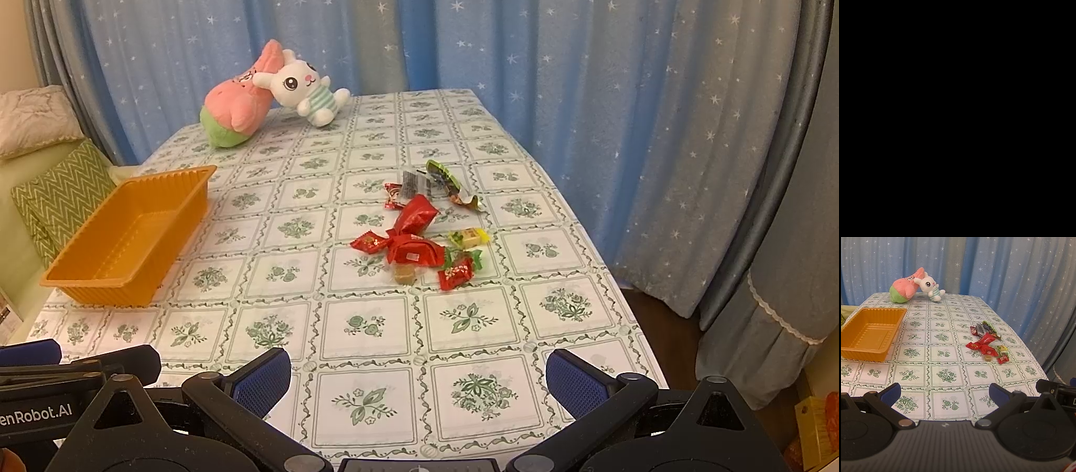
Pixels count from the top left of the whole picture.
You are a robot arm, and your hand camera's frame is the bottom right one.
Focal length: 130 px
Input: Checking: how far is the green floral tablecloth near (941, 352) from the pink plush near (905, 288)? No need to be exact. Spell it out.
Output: Forty-three centimetres
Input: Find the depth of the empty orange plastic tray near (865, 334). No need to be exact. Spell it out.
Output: Forty-two centimetres
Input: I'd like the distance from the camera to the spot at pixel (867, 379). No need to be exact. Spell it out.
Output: Thirty centimetres
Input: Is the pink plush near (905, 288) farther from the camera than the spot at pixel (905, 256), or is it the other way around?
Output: The spot at pixel (905, 256)
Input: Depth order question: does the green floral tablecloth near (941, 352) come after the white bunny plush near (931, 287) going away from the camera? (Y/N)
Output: N
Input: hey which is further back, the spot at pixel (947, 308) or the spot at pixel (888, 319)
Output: The spot at pixel (947, 308)
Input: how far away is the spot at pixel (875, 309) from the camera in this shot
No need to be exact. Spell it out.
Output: Forty-six centimetres
